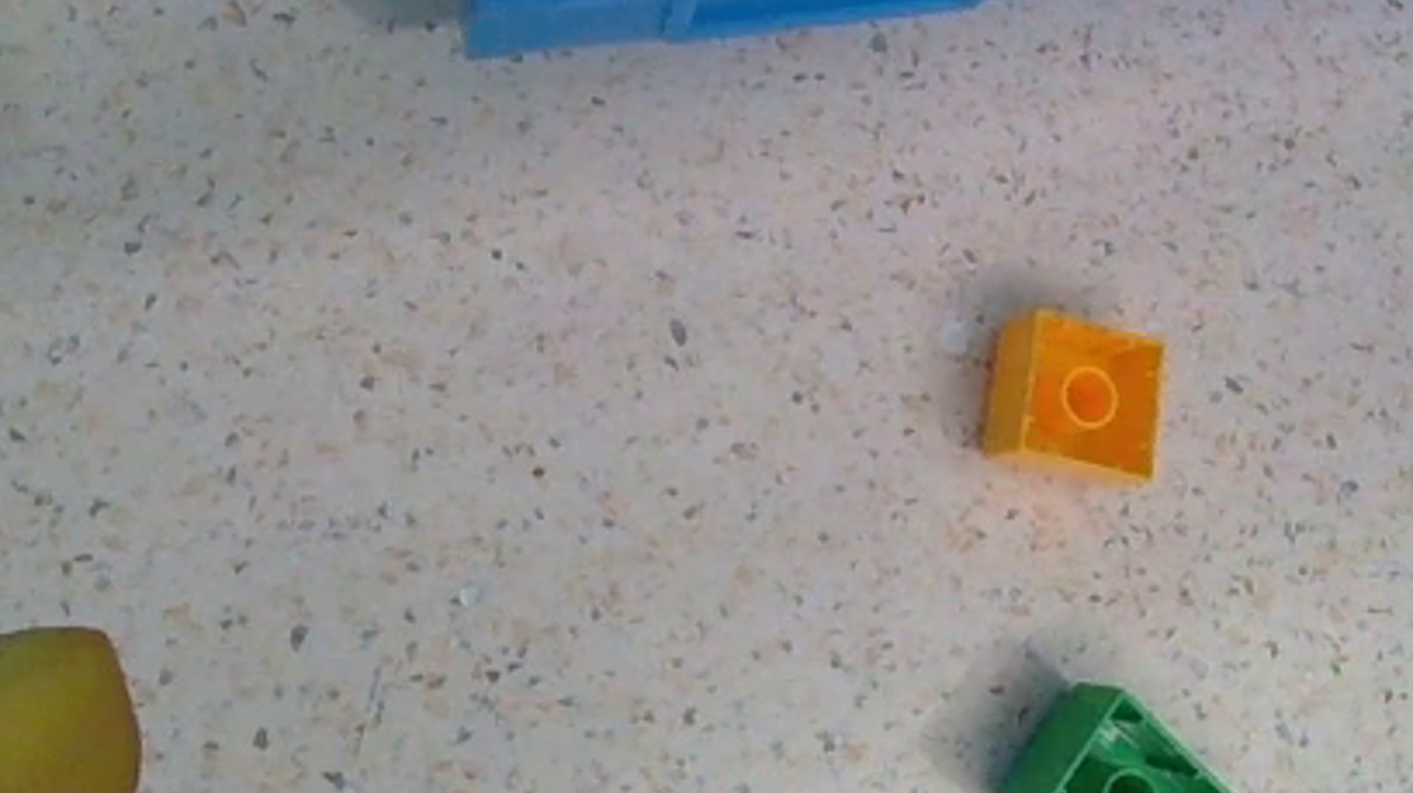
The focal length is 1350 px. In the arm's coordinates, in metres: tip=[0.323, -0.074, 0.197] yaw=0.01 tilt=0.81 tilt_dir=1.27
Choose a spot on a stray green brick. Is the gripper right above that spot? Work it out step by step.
Stray green brick: at (1106, 787)
Where the gripper would land: (505, 649)
Offset right in the picture ≈ 0.118 m
Offset up in the picture ≈ -0.025 m
Picture right, in the arm's axes = (cos(yaw), sin(yaw)) = (cos(0.01), sin(0.01)) = (1.000, 0.010)
Picture up, in the arm's axes = (-sin(yaw), cos(yaw)) = (-0.010, 1.000)
Move = offset right × picture right + offset up × picture up = 0.118 × (1.000, 0.010) + (-0.025) × (-0.010, 1.000) = (0.118, -0.024) m
Goal = tip + move = (0.323, -0.074) + (0.118, -0.024) = (0.441, -0.098) m
Distance to move = √(0.118² + (-0.024)²) = 0.120 m
Lined up (within 0.02 m)? 0.120 ≥ 0.02, so no
